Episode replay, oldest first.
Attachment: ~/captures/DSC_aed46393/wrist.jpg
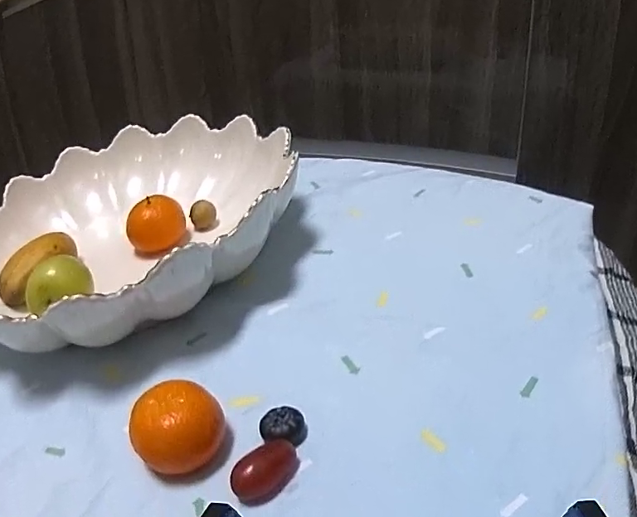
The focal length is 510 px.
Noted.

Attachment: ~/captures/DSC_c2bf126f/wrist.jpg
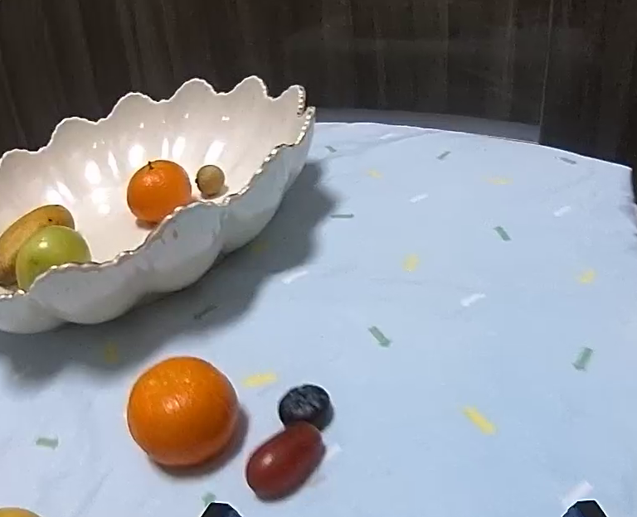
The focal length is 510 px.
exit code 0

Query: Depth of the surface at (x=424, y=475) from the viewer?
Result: Around 6.7 in.
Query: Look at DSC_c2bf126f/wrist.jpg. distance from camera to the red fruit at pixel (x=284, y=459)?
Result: Around 6.8 in.
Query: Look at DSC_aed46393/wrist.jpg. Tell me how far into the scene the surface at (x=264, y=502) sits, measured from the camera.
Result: Around 7.9 in.
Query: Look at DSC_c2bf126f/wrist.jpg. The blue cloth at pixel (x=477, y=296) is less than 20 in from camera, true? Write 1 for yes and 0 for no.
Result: 1
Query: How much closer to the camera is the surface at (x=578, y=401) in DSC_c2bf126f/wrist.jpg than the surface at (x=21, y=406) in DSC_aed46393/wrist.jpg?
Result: 3.6 in.
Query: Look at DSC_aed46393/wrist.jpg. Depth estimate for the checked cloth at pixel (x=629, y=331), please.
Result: Around 10.4 in.
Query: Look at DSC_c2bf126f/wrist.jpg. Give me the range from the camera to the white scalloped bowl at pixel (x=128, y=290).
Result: Around 9.5 in.
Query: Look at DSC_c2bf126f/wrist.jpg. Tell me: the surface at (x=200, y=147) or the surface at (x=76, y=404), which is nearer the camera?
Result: The surface at (x=76, y=404).
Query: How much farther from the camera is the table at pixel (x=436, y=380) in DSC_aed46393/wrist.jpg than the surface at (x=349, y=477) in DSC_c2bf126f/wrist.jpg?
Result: 2.9 in.
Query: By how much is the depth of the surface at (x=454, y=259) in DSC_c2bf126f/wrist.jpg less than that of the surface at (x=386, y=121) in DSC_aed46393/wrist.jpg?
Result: 15.3 in.
